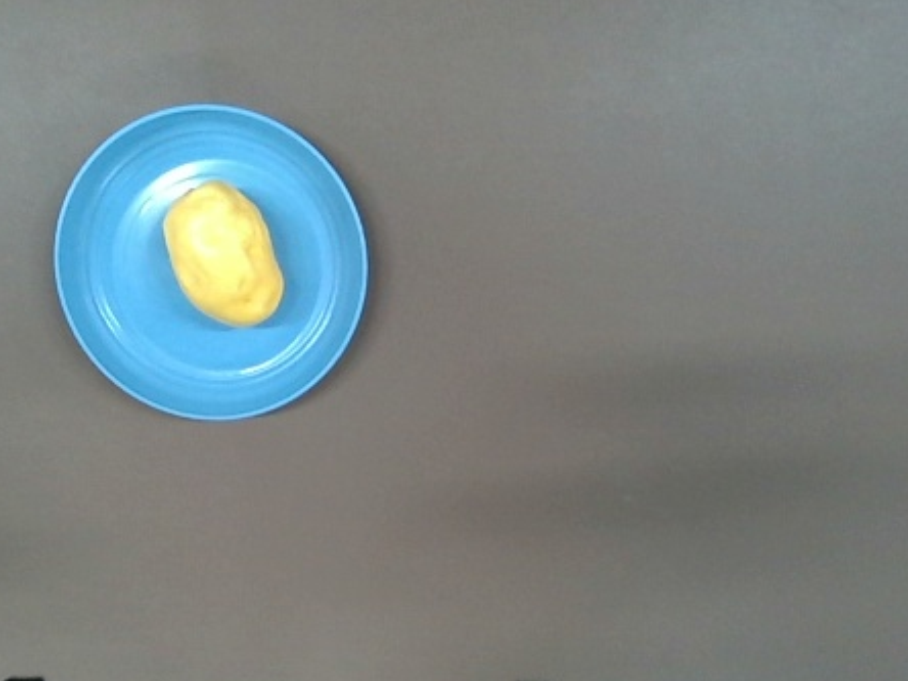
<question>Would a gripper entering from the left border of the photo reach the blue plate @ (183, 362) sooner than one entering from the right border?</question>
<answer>yes</answer>
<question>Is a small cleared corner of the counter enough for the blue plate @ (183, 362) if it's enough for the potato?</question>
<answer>no</answer>
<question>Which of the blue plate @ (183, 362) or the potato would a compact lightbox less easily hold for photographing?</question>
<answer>the blue plate</answer>
